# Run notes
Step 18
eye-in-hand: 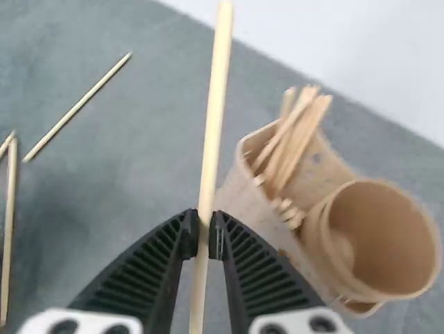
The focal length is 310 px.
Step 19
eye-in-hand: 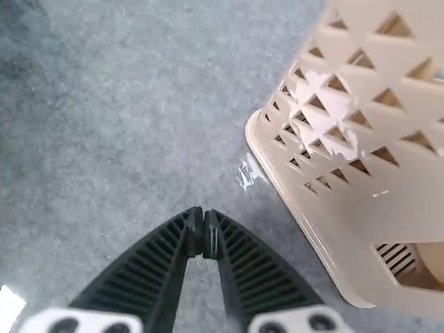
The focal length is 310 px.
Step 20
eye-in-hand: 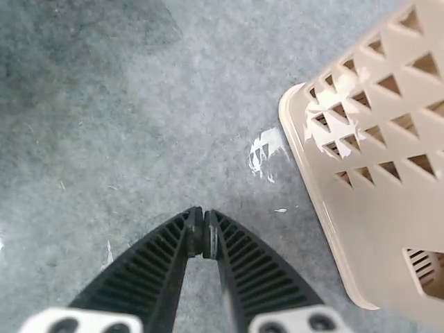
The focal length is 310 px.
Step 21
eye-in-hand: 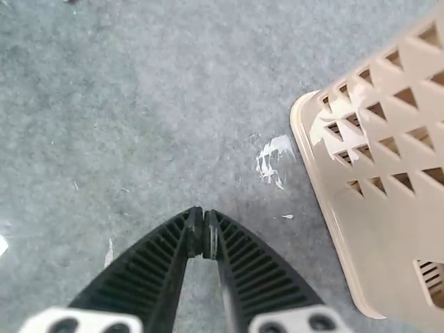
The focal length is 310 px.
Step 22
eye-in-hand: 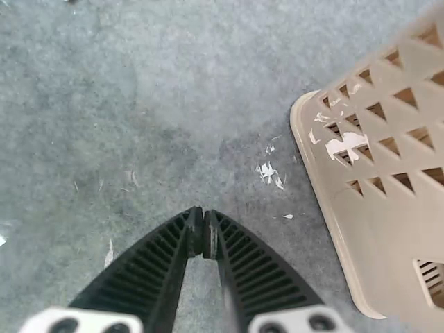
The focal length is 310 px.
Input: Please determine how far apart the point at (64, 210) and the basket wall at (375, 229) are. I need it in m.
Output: ~0.153 meters
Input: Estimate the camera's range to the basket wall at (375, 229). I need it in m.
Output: ~0.155 meters
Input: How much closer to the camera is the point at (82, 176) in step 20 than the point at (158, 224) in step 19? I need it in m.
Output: 0.026 meters
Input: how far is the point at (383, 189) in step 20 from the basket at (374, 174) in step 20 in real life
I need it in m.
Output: ~0.007 meters
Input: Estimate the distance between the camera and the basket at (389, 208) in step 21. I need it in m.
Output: ~0.141 meters
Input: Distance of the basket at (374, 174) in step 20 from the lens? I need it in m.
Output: ~0.137 meters
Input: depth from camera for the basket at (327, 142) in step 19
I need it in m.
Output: ~0.136 meters
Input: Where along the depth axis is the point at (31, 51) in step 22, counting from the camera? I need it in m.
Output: ~0.163 meters
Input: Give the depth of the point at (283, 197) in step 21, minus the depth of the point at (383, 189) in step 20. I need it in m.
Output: 0.053 meters
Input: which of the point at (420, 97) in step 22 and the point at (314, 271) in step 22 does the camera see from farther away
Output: The point at (314, 271) in step 22
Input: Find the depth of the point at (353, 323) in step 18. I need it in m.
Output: ~0.357 meters
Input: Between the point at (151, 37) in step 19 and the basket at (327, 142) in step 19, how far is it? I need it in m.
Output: ~0.152 meters
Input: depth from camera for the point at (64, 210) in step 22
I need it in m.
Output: ~0.155 meters
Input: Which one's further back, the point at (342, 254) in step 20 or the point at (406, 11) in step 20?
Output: The point at (342, 254) in step 20
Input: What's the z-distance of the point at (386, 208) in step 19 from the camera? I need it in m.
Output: ~0.123 meters
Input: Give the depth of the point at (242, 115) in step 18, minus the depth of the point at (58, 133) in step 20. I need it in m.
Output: 0.279 meters
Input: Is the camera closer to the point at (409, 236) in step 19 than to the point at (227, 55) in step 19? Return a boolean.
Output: True
